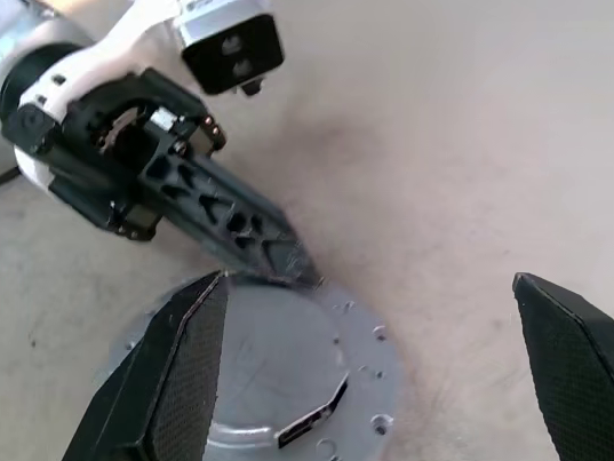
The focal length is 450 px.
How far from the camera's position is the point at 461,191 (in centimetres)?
23.0

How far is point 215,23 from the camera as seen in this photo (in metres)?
0.169

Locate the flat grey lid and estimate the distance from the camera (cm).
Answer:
(272, 378), 14.8 cm

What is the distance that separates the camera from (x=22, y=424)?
18.6 centimetres

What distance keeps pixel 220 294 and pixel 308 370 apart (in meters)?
0.065

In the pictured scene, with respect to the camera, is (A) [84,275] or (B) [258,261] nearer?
(B) [258,261]

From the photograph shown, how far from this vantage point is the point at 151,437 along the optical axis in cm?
6.1

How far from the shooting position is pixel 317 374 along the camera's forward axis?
150 mm

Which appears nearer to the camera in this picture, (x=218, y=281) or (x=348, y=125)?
(x=218, y=281)

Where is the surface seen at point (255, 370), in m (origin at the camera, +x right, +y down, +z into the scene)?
(-0.017, 0.046, 0.149)

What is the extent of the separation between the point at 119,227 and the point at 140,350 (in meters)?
0.099

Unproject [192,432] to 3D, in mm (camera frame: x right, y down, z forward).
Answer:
(-19, 33, 75)

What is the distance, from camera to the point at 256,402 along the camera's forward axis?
0.472ft

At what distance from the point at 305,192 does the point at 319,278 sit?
0.071m

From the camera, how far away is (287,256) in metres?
0.161

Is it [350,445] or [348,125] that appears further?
[348,125]

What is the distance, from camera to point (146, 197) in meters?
0.164

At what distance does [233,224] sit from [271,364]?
4.9 centimetres
